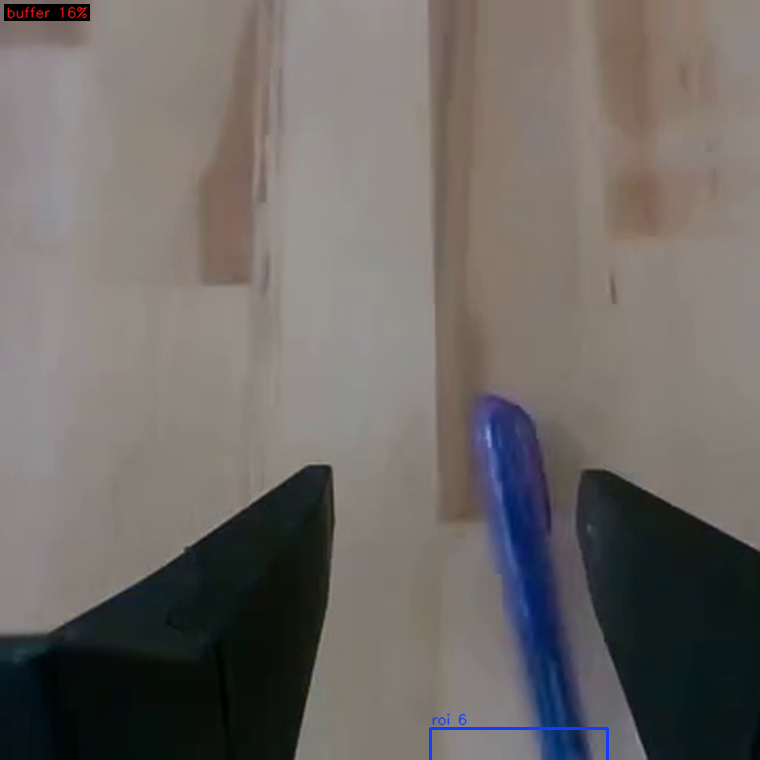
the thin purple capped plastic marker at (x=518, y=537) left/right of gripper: right
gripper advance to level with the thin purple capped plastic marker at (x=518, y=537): 3.0 centimeters
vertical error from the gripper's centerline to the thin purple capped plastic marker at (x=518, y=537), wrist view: down by 2.5 centimeters
